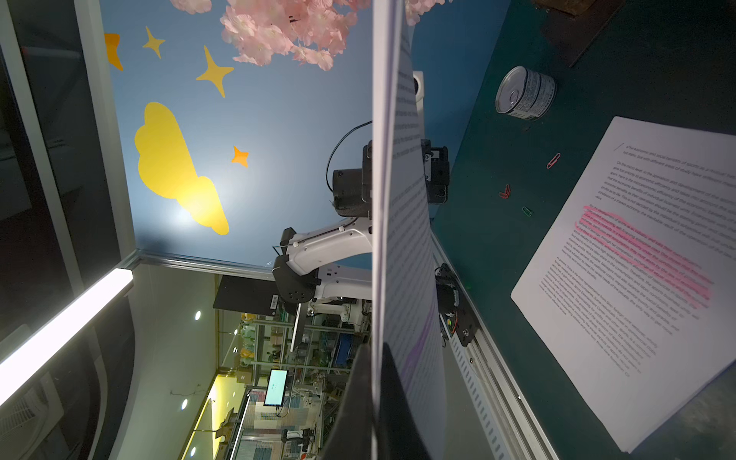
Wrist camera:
[request] What is the depth value of the can @ <525, 94> in cm? A rough figure will do.
[reply] 44 cm
[request] Width of the can @ <525, 94> please. Measure in cm. A rough figure will do.
[reply] 9 cm
